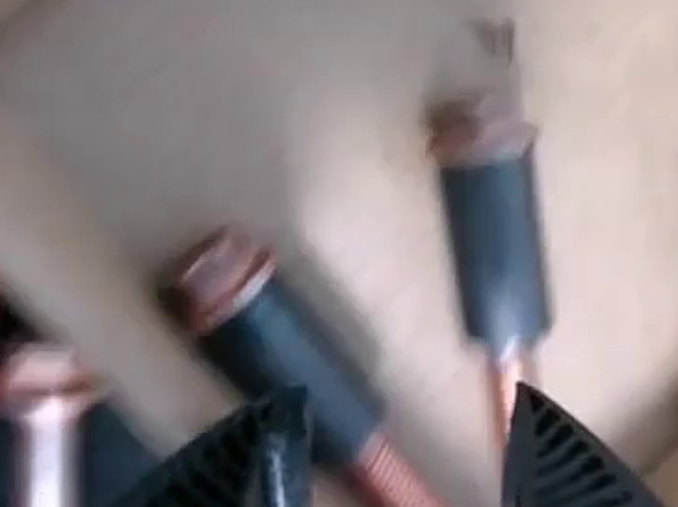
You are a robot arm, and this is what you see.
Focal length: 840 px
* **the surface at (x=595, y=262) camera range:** 18.1 cm.
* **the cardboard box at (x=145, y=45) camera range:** 15.5 cm.
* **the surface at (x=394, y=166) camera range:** 16.8 cm.
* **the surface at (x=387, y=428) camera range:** 17.7 cm.
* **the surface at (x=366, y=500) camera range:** 16.9 cm.
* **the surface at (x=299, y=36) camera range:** 16.0 cm.
